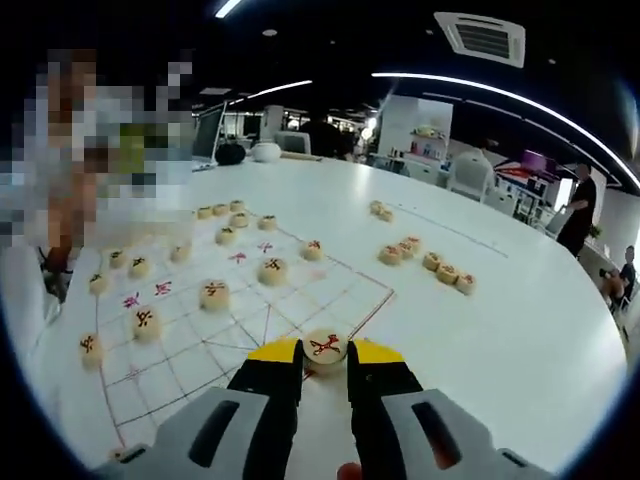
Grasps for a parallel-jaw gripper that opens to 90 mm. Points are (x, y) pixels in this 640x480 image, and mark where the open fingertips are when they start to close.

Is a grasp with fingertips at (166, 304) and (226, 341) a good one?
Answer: No

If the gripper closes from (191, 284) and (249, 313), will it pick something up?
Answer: Yes

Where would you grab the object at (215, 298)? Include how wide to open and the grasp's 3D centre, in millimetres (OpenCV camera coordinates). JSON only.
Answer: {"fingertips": [[190, 305], [242, 291]], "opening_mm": 47, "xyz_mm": [-88, 47, 152]}

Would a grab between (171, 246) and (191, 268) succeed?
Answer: Yes

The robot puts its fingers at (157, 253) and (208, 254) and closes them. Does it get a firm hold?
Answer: Yes

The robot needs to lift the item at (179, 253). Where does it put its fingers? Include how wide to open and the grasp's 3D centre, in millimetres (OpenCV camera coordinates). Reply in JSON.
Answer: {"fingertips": [[165, 250], [198, 261]], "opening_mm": 57, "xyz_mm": [-159, 15, 194]}

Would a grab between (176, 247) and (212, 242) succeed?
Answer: No

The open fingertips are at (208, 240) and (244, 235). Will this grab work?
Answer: Yes

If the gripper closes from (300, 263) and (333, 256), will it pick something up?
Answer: No

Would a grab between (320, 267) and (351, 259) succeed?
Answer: No

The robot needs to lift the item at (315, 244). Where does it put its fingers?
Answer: [[291, 251], [332, 254]]

